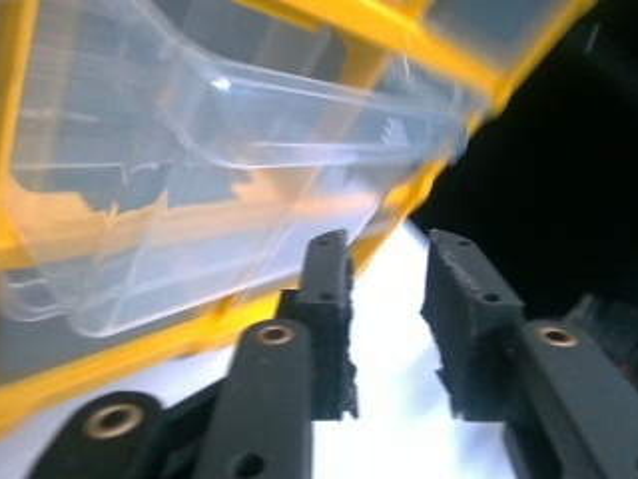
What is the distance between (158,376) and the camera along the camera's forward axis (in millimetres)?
248

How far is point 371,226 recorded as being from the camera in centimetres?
29.5

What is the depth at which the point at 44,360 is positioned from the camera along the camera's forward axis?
19.2cm

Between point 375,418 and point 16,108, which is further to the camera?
point 375,418

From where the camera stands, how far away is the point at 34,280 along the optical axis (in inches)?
5.55

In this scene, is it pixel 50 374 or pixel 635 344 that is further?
pixel 635 344

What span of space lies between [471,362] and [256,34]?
109 mm

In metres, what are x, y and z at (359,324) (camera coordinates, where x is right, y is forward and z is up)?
(0.035, 0.366, -0.072)

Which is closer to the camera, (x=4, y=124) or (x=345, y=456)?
(x=4, y=124)

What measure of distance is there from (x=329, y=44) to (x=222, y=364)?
199 mm

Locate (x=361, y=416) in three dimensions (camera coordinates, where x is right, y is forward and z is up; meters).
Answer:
(0.030, 0.300, -0.123)

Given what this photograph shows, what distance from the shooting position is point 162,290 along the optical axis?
7.49 inches

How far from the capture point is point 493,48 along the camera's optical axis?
221 millimetres

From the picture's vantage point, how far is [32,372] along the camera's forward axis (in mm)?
193

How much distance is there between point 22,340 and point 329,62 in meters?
0.16

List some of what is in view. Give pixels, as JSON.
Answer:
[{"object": "clear drawer", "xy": [228, 180]}]

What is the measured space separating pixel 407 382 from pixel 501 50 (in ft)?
0.82

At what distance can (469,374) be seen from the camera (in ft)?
0.25
